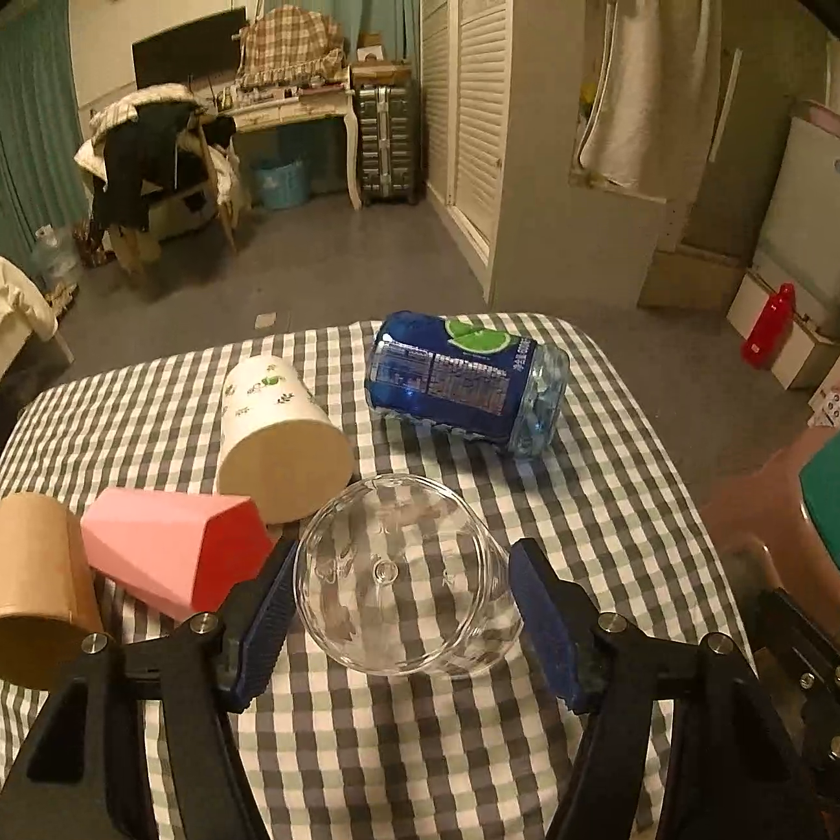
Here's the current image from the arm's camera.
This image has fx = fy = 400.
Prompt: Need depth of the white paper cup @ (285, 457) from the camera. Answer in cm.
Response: The camera is 18 cm from the white paper cup @ (285, 457).

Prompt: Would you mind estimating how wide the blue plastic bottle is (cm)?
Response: Something like 6 cm.

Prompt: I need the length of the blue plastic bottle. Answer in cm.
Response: Looks like 11 cm.

